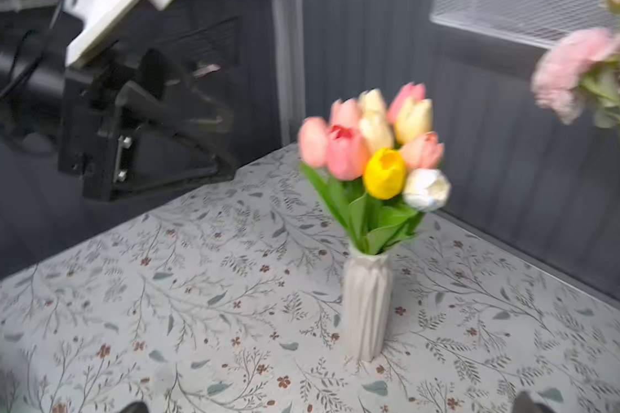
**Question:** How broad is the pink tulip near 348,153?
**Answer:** 36mm

